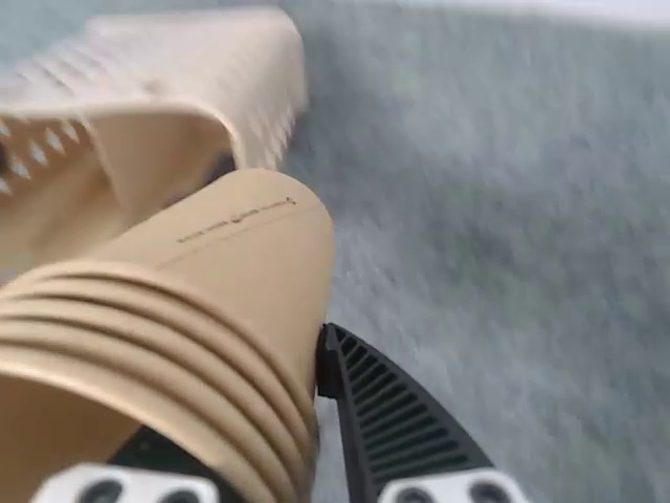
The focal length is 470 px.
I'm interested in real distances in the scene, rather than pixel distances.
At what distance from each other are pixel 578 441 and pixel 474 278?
0.110 meters

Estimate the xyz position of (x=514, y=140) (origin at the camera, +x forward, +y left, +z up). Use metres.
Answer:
(0.314, -0.121, 0.069)

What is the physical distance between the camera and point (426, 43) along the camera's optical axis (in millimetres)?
335

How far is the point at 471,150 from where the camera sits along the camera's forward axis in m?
0.317

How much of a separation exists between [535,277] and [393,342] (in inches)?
3.83

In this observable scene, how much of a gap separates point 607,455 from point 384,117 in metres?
0.249

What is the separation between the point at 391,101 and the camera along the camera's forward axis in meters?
0.331

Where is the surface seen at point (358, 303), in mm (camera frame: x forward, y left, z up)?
(309, -19, -37)

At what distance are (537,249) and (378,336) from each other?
0.374ft

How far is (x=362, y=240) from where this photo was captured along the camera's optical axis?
0.316 meters

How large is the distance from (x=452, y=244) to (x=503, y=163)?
6.3 centimetres

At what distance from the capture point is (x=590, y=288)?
29.1 cm

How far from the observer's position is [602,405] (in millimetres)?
279

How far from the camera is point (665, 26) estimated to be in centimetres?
31.7

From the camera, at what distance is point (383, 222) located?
1.038 ft

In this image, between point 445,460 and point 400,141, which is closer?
point 445,460

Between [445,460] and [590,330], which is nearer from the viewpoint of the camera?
[445,460]

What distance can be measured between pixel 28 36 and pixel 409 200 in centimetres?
33.2

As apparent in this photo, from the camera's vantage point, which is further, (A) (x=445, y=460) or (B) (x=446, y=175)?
(B) (x=446, y=175)

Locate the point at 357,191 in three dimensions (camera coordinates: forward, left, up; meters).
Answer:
(0.323, -0.019, 0.038)

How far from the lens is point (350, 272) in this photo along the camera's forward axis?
0.314 m
